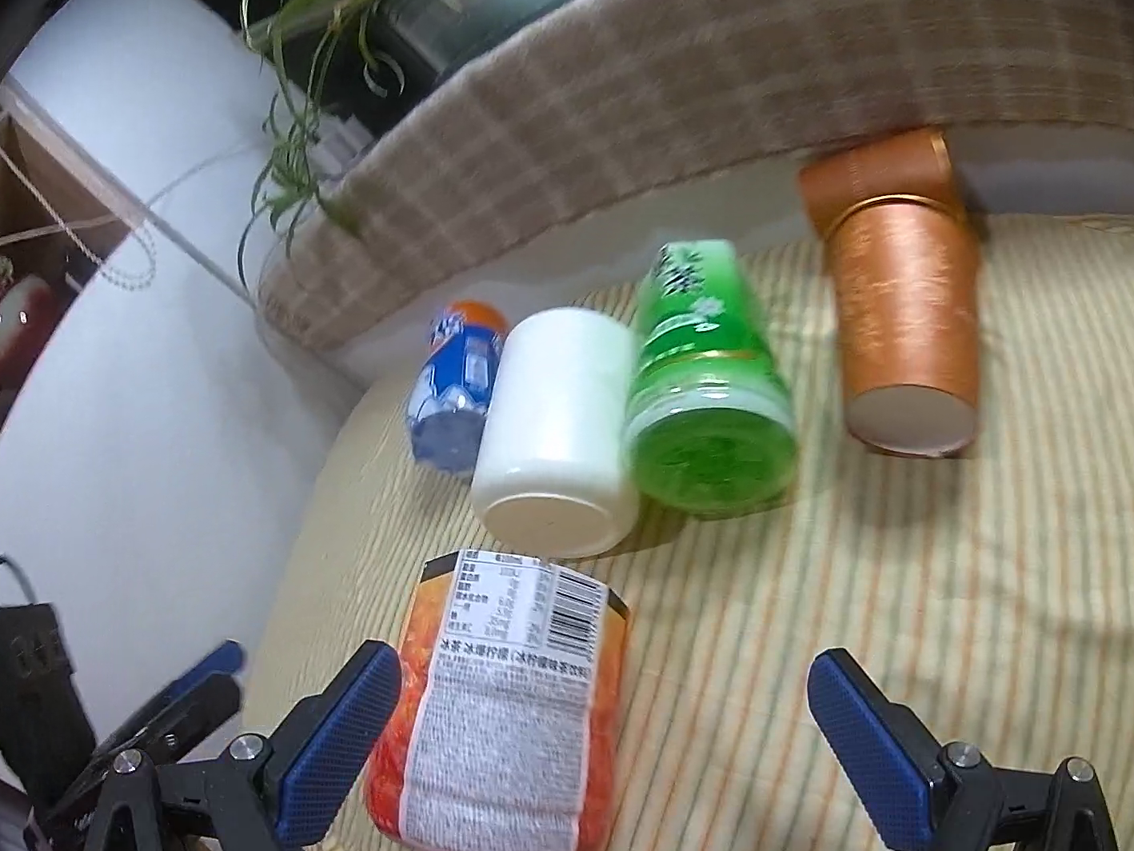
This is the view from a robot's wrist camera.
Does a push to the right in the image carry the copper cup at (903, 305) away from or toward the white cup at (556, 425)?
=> away from
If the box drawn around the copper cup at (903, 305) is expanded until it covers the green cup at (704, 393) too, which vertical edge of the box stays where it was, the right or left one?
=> right
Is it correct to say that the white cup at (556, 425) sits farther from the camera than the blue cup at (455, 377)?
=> no
